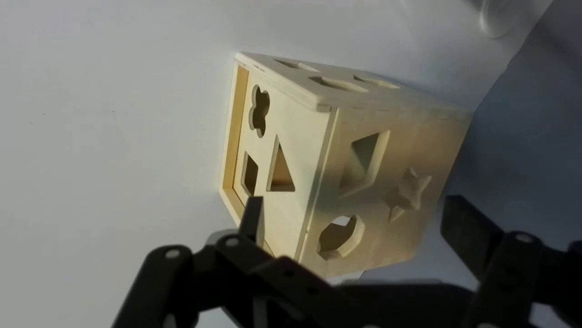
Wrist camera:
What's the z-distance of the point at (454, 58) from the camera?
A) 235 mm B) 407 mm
B
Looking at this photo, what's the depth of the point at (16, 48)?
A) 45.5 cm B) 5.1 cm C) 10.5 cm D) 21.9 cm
D
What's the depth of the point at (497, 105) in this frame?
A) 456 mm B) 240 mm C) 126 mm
A
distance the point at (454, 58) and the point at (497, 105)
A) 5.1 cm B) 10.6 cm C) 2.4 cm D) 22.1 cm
B
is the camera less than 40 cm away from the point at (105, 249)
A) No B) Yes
B
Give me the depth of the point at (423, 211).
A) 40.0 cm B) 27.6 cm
B
